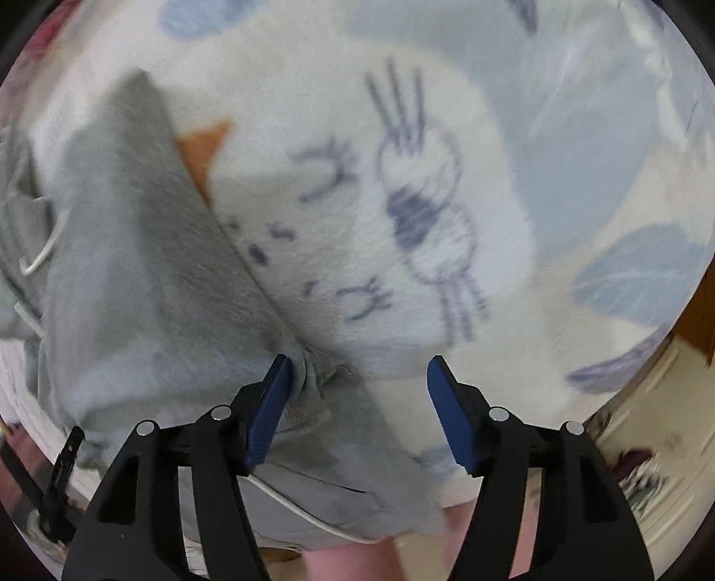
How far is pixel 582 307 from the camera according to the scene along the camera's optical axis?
15.1 cm

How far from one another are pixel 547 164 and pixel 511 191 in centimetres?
3.5

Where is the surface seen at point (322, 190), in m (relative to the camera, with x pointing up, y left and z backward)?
(0.052, 0.015, -0.130)

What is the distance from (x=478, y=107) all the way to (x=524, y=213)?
0.07 metres

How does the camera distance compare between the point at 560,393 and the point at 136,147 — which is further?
the point at 560,393

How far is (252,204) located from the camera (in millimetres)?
130

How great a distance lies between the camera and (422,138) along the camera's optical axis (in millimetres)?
121

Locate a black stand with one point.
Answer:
[58, 469]

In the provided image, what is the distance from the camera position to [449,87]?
10.9cm

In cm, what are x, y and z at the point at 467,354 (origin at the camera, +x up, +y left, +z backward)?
(-3.7, -7.2, -15.9)

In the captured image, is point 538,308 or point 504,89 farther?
point 538,308

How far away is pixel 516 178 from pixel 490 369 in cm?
12.1

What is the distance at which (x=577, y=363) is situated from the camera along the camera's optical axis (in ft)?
0.54

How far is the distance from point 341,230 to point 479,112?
10.2cm

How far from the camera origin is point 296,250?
0.14 m

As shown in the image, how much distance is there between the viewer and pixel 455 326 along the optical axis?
6.04 inches

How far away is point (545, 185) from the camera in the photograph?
12.4 centimetres

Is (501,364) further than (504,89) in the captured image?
Yes
